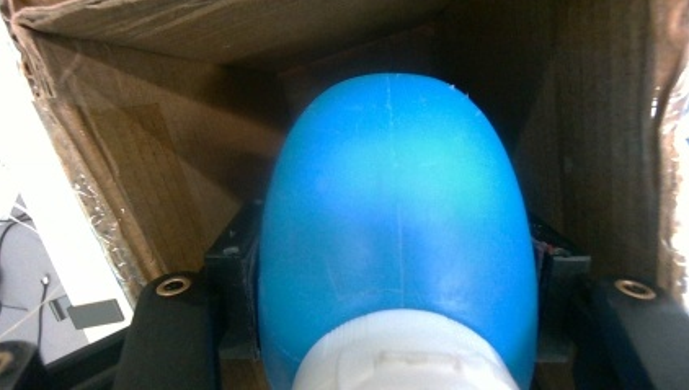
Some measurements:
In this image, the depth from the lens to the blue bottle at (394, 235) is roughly 0.066 meters.
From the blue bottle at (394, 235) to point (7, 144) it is 0.320 meters.
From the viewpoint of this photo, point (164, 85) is 0.092 meters away.
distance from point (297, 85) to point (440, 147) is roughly 0.153 meters
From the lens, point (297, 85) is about 0.207 meters away.
